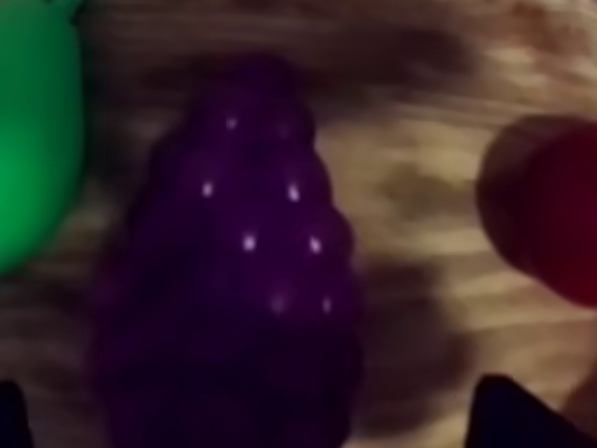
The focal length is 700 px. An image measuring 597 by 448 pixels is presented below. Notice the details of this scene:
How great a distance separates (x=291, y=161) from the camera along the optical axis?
156mm

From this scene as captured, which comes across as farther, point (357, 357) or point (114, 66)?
point (114, 66)

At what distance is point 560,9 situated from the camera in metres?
0.184

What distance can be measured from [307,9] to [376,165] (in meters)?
0.048

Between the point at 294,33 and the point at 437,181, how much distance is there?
0.187 ft

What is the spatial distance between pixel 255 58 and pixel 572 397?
0.134m

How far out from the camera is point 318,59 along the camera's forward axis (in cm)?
18.9

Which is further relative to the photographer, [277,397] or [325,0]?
[325,0]

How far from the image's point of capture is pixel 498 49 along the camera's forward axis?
188 millimetres

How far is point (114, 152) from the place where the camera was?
0.623 feet

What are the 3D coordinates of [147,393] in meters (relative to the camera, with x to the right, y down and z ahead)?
(-0.033, 0.037, 0.146)

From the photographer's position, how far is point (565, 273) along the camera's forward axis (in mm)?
159

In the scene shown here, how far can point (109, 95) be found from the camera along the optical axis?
18.9 cm

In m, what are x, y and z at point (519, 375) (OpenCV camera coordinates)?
(0.065, 0.044, 0.194)

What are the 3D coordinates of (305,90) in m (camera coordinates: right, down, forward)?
(0.002, -0.037, 0.190)

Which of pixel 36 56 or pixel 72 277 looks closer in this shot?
pixel 36 56

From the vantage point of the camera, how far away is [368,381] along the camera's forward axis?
0.636 ft

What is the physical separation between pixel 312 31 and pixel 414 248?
2.63 inches

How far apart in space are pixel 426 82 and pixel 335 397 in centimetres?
9.0

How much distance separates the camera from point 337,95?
0.622 feet

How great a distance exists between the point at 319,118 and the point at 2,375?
0.120 m
